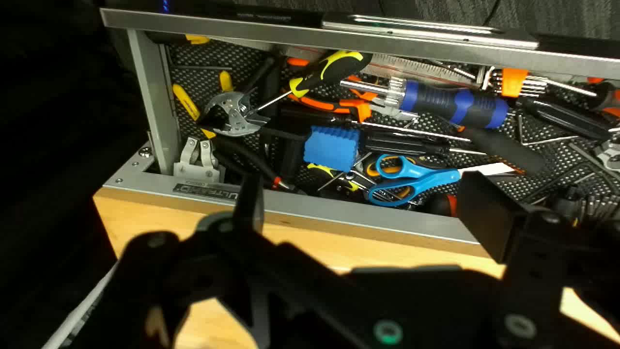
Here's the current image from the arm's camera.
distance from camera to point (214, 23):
36.6 centimetres
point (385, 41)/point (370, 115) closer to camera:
point (385, 41)
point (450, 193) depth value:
51.3 centimetres
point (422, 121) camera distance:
46.3 centimetres
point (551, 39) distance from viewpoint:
35.7 centimetres
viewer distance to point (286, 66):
44.0 centimetres
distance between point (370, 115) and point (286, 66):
12.1 centimetres
